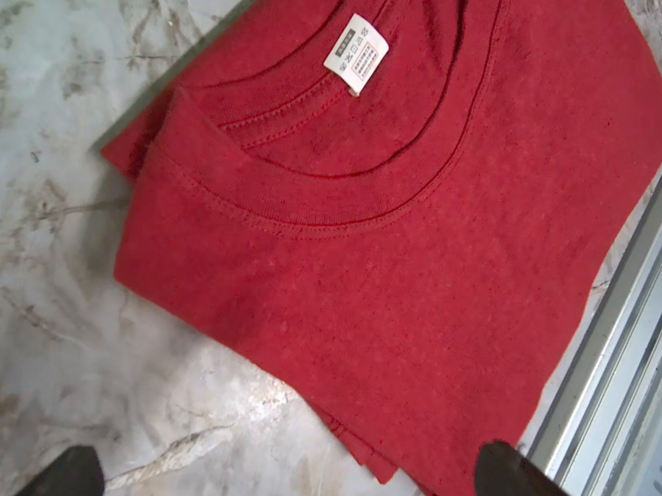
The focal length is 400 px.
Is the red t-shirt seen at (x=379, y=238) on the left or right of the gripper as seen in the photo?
Right.
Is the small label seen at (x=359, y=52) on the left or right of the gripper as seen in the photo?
Right.
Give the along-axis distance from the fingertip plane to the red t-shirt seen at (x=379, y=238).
8.8 cm.
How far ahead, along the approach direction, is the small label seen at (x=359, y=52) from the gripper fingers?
11.8 cm.
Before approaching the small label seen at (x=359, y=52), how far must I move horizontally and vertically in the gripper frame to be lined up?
Right by 2.8 cm; up by 7.7 cm.
